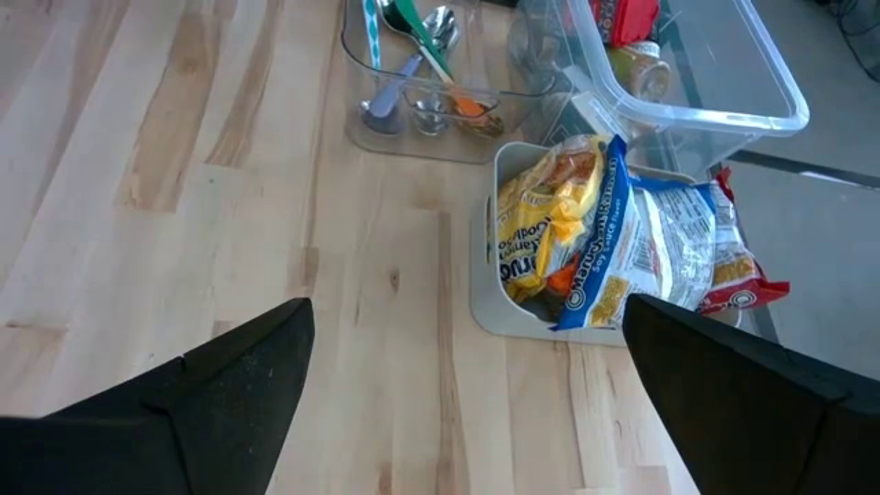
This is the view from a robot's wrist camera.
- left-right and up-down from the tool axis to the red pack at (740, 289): 21 cm to the right and 9 cm down.
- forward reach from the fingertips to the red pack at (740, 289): 19 cm.
